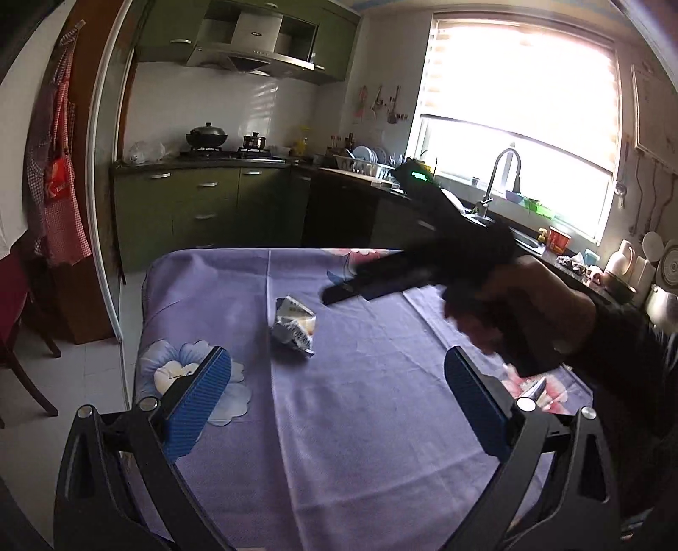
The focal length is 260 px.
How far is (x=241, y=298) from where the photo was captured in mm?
363

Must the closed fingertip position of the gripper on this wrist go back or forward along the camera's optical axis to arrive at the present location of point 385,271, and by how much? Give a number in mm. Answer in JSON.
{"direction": "forward", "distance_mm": 50}

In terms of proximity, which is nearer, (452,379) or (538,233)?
(452,379)

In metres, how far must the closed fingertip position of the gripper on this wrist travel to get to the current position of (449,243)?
0.104

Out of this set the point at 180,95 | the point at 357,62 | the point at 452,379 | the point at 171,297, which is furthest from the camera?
the point at 357,62

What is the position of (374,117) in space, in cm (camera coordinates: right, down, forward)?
(29.5, -127.1, 177.5)

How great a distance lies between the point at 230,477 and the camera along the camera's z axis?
0.147 m

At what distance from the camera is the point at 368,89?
1.750 metres

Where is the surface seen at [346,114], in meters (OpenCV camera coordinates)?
(0.083, -1.397, 1.920)

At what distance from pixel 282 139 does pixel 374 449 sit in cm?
244.3

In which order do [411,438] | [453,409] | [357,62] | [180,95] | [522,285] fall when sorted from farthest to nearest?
1. [357,62]
2. [180,95]
3. [453,409]
4. [411,438]
5. [522,285]

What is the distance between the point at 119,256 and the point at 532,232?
98.29 inches

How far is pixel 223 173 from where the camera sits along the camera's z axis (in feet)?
4.950

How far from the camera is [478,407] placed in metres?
0.076

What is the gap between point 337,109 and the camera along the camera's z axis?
194.0 centimetres

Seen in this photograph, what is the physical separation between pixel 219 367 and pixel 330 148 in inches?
83.15

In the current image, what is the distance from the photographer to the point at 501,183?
1257 mm

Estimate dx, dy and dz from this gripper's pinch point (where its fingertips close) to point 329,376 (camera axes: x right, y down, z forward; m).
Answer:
(-0.009, 0.073, 0.141)

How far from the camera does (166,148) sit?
4.947ft

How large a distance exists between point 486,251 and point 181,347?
31.3 cm

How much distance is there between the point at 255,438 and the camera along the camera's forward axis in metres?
0.187

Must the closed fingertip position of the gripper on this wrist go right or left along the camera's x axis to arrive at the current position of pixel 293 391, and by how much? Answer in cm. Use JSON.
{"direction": "left", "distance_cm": 4.4}

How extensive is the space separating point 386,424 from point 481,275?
0.168m

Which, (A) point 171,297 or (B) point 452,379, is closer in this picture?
(B) point 452,379

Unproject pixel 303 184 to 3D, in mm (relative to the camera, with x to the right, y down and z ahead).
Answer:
(-234, -640, 1709)

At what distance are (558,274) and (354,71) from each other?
2164mm

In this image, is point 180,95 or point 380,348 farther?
point 180,95
